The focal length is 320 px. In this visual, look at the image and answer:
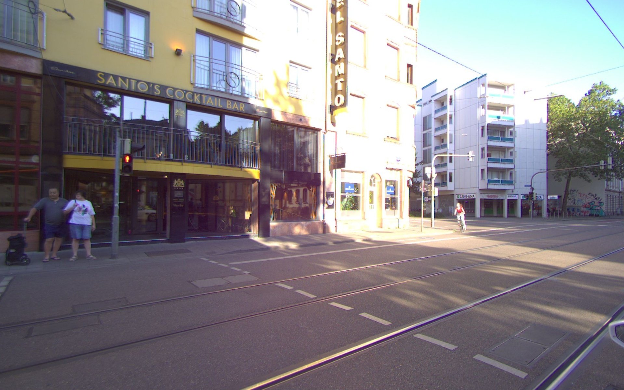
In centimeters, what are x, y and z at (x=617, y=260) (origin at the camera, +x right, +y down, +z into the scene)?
(810, 162, 856)

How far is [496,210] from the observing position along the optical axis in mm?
49778

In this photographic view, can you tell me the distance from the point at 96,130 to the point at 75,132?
0.57 meters

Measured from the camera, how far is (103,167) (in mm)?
10536

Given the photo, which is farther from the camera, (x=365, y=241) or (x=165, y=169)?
(x=365, y=241)

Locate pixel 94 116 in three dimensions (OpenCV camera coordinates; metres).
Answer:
(-6.73, -2.36, 9.78)

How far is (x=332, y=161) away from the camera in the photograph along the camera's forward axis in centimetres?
1584

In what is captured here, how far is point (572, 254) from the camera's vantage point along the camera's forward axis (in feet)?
31.3

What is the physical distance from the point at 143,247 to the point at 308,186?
25.3 ft

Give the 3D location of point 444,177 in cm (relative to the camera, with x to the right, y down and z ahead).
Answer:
(2068, -303, 5096)

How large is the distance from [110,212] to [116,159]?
6.76 feet

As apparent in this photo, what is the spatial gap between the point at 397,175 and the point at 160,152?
13.8 metres

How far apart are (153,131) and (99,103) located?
1.72 metres

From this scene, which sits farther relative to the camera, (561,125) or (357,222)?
(561,125)

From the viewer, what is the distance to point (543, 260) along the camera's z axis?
842cm

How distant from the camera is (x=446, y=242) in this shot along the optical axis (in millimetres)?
12206

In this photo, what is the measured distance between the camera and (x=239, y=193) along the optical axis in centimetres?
1709

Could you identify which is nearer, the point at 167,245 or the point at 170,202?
the point at 167,245

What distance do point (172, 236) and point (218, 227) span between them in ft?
9.37

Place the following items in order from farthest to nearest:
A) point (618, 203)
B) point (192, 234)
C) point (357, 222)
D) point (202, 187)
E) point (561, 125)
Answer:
point (618, 203) → point (561, 125) → point (202, 187) → point (357, 222) → point (192, 234)

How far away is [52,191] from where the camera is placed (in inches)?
327

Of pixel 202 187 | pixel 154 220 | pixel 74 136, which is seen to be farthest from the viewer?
pixel 202 187

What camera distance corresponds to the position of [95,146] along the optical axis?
10386 millimetres
